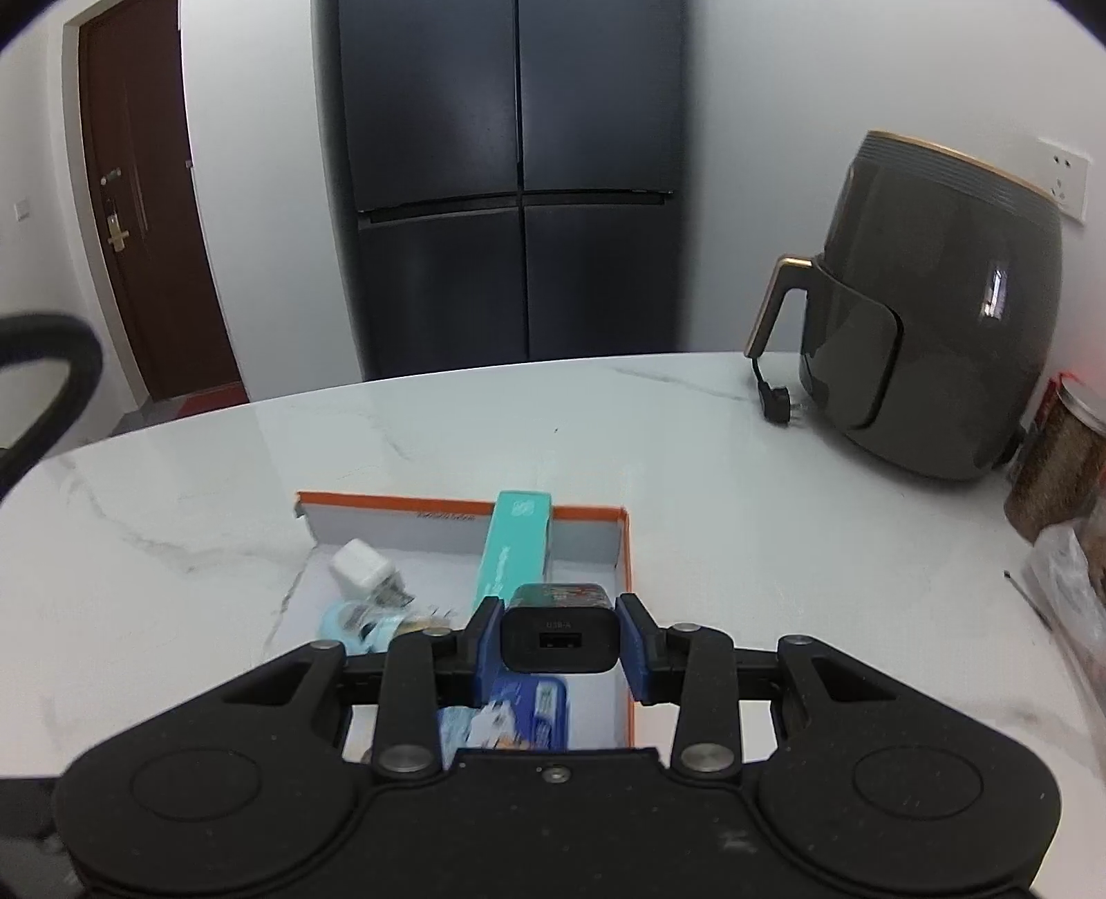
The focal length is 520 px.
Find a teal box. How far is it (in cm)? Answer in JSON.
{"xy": [512, 560], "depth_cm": 25.6}
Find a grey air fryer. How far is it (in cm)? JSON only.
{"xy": [931, 288], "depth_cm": 31.3}
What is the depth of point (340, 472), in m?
0.431
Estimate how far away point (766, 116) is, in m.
0.786
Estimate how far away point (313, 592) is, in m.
0.326
